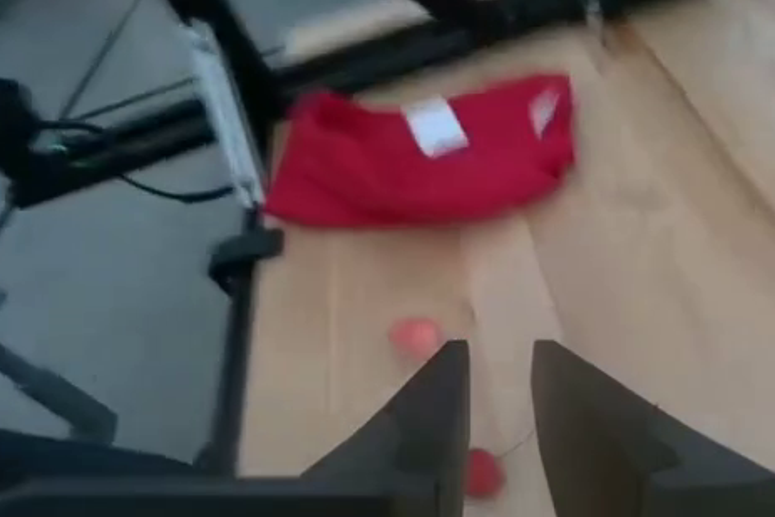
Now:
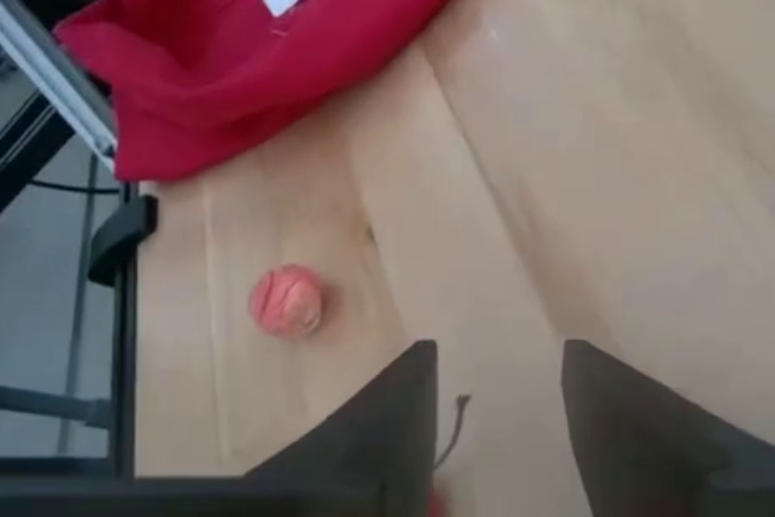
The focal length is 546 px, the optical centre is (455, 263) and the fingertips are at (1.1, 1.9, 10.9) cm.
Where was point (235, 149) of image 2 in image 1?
[371, 224]
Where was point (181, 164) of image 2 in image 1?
[323, 219]
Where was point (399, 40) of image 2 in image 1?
[512, 204]
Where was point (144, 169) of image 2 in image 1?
[293, 213]
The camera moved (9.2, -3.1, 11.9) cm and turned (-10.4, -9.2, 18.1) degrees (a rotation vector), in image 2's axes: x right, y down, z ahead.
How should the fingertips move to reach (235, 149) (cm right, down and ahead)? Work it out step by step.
Match in image 1: (371, 224)
Lens distortion: small
With the camera's turn undone = (371, 224) rotated by (10.4, 9.2, -18.1) degrees = (433, 140)
Disparity in x = 433 − 235 = 198 px
Pixels from centre = 433 − 455 = -22 px
Depth = (focal length × move right − pixels from centre × move ahead) / disparity = (546 × 9.2 − (-22) × 11.9) / 198 = (5023.2 − (-261.8)) / 198 = 5285 / 198 = 26.7 cm
Right of the camera = (x − centre x) × depth / focal length = (235 − 455) × 26.7 / 546 = -10.8 cm
Down from the camera = (y − centre y) × depth / focal length = (149 − 263) × 26.7 / 546 = -5.6 cm
From the fingertips = (right, down, depth) − fingertips = (-10.8, -5.6, 26.7) − (1.1, 1.9, 10.9) = (-11.9, -7.5, 15.8) cm
Between the fingers? no
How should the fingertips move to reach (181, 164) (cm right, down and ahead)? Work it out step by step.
Match in image 1: (323, 219)
Lens distortion: small
With the camera's turn undone = (323, 219) rotated by (10.4, 9.2, -18.1) degrees = (387, 151)
Disparity in x = 387 − 181 = 206 px
Pixels from centre = 387 − 455 = -68 px
Depth = (focal length × move right − pixels from centre × move ahead) / disparity = (546 × 9.2 − (-68) × 11.9) / 206 = (5023.2 − (-809.2)) / 206 = 5832.4 / 206 = 28.3 cm
Right of the camera = (x − centre x) × depth / focal length = (181 − 455) × 28.3 / 546 = -14.2 cm
Down from the camera = (y − centre y) × depth / focal length = (164 − 263) × 28.3 / 546 = -5.1 cm
From the fingertips = (right, down, depth) − fingertips = (-14.2, -5.1, 28.3) − (1.1, 1.9, 10.9) = (-15.3, -7.0, 17.4) cm
Between the fingers? no
